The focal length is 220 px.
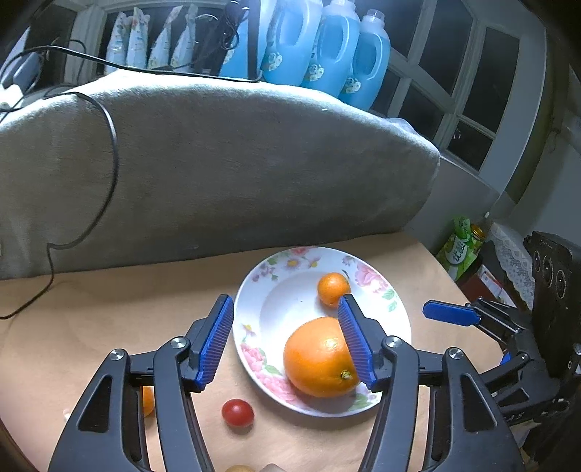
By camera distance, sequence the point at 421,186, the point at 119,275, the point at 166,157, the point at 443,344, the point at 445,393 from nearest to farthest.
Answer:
the point at 445,393 → the point at 166,157 → the point at 119,275 → the point at 443,344 → the point at 421,186

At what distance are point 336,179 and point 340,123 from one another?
0.068m

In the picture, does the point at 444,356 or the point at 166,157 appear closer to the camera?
the point at 444,356

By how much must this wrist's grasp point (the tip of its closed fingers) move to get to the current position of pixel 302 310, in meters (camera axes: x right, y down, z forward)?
(0.016, 0.036, 0.089)

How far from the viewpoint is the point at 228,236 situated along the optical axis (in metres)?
0.243

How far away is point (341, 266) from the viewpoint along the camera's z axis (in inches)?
9.82

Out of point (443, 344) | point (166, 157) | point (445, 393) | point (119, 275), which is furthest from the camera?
point (443, 344)

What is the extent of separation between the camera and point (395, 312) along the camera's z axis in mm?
214

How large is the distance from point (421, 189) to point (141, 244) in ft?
1.320

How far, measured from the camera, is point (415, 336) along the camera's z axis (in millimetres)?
225

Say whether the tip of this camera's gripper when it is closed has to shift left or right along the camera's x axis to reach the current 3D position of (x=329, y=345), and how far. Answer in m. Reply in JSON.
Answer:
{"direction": "right", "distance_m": 0.028}

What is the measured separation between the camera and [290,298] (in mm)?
223

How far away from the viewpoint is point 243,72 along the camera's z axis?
1.074ft

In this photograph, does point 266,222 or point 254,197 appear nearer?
point 254,197

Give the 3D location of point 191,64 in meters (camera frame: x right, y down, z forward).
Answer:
(-0.133, -0.247, 0.219)

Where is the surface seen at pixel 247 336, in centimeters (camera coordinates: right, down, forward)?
(-3.2, 7.8, 17.0)

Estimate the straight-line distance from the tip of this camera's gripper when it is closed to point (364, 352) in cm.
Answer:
6.4

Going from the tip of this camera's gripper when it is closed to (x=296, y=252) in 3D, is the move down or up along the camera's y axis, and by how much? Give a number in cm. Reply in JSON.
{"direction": "up", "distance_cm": 2.3}

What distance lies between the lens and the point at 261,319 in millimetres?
193

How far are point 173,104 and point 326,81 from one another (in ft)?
1.267

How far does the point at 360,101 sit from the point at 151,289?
54.6 centimetres

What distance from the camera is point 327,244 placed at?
326 millimetres

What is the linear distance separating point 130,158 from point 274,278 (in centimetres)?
17.5

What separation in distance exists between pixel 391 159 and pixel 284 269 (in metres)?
0.196

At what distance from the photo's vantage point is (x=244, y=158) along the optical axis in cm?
18.5

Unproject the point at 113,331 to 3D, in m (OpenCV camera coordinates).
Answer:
(-0.161, 0.084, 0.148)

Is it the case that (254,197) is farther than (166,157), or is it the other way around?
(254,197)
